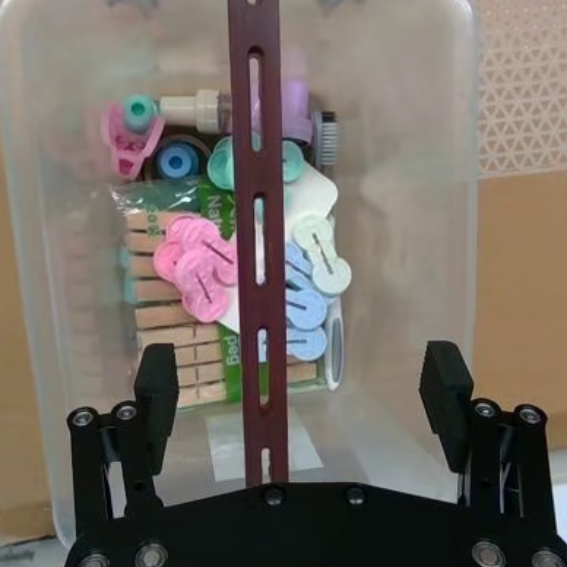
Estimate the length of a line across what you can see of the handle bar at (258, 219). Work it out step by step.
Physical size ≈ 1.6 cm
Edges: (238, 220), (283, 219)
Size in the image = √((283 - 238)² + (220 - 219)²) = 45 px
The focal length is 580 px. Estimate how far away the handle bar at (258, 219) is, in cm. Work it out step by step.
Distance from the camera = focal length · physical size / size in the image = 580 · 1.6 / 45 = 20.6 cm
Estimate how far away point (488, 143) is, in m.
0.400
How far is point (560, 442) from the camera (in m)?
0.460
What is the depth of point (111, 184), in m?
0.334
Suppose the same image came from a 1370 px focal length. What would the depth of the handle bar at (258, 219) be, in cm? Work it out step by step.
Distance from the camera = focal length · physical size / size in the image = 1370 · 1.6 / 45 = 48.7 cm
